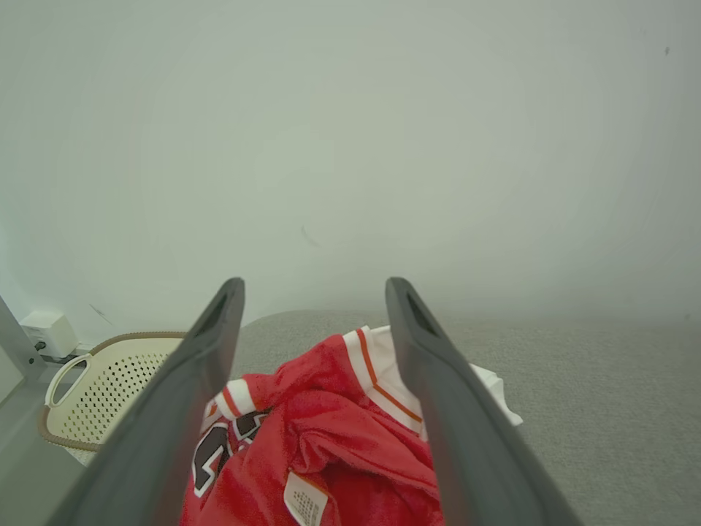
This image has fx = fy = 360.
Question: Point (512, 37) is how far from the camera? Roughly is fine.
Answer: 14 in

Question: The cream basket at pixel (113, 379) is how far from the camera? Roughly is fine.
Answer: 25 in

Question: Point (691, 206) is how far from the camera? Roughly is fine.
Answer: 17 in

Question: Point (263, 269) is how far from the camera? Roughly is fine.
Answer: 21 in

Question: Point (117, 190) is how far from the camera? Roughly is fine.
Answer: 19 in

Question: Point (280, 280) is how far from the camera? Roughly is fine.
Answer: 21 in

